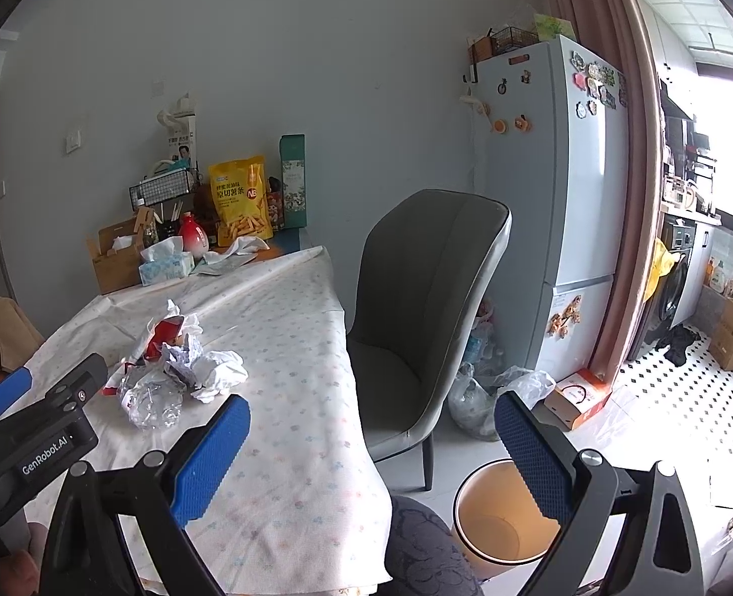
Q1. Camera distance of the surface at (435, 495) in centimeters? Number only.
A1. 85.3

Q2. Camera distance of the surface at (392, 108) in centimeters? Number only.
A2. 107.7

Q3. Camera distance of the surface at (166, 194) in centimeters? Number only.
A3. 89.7

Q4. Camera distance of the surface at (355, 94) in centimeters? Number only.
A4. 103.2

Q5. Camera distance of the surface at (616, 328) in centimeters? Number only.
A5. 102.9

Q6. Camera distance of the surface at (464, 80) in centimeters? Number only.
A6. 104.4

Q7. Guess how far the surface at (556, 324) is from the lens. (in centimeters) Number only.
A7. 98.0

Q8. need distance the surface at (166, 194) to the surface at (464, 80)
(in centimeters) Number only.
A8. 127.4

